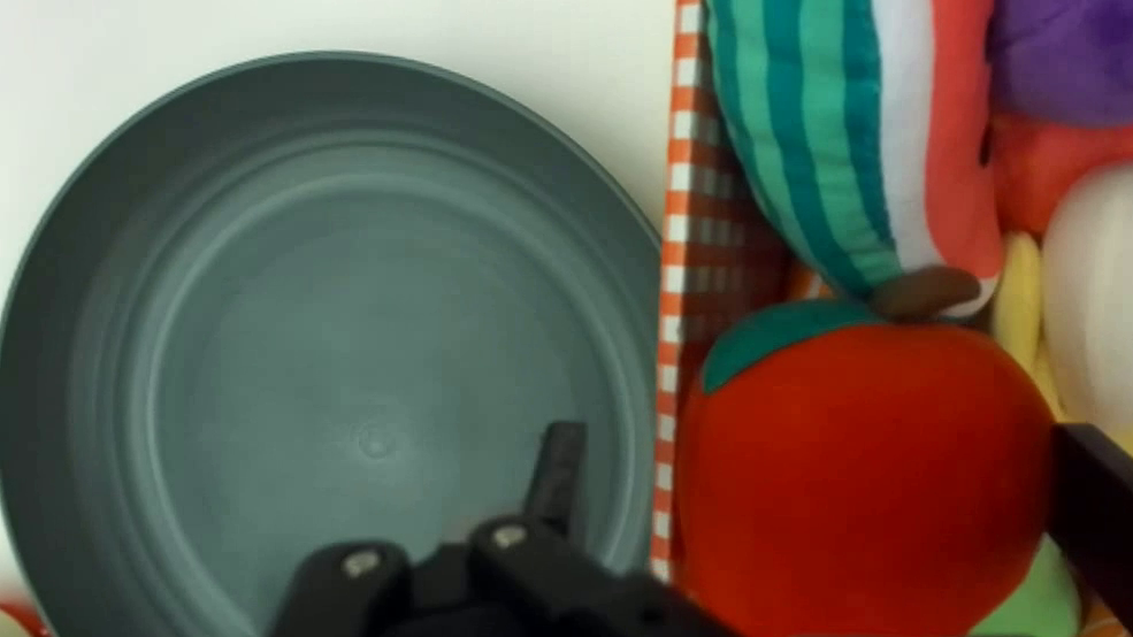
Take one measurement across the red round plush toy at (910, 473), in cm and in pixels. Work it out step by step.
Actual size ≈ 7.0 cm
Opposite edges: (676, 473), (1050, 473)
Size in the image = 1050 − 676 = 374 px
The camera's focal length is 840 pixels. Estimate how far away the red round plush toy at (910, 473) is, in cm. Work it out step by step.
Distance = focal length × actual size / size in the image = 840 × 7.0 / 374 = 15.7 cm
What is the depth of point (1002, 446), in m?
0.150
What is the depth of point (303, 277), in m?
0.294
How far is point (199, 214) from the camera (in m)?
0.292
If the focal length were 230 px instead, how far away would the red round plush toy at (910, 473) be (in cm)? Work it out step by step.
Distance = focal length × actual size / size in the image = 230 × 7.0 / 374 = 4.3 cm
